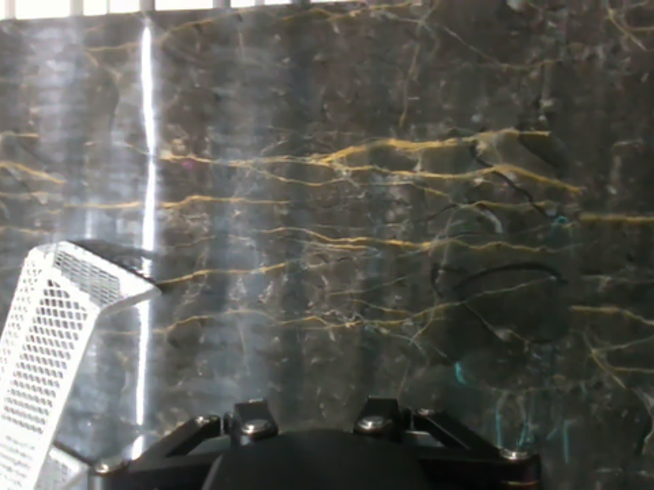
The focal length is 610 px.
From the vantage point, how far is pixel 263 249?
0.305 meters

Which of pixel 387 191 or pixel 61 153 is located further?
pixel 61 153

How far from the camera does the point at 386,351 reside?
29.7 cm

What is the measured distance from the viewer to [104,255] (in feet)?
1.065

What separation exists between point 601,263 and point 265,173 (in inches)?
6.30

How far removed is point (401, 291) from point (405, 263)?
14 millimetres

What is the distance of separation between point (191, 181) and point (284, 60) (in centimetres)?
7.6

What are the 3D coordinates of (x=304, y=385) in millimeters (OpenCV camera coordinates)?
(-11, 70, 308)

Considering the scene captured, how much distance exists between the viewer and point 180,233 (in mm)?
314

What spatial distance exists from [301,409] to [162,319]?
0.086m

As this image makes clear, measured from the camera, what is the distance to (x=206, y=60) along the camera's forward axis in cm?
30.2

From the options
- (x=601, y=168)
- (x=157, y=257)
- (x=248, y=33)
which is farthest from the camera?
(x=157, y=257)

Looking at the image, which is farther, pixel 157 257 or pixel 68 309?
pixel 157 257

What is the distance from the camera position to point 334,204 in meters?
0.296

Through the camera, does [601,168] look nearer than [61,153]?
Yes

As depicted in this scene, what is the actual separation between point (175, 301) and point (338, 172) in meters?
0.109

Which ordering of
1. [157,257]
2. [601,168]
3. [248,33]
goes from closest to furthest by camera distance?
[601,168]
[248,33]
[157,257]

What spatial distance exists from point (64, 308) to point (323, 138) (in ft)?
0.463

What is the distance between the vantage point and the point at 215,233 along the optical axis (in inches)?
12.21

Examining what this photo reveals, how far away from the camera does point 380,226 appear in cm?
29.2

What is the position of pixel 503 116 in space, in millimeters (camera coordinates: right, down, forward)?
(79, -58, 275)

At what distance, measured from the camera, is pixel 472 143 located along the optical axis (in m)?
0.279

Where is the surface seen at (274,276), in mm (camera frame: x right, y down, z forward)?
(-26, 16, 306)
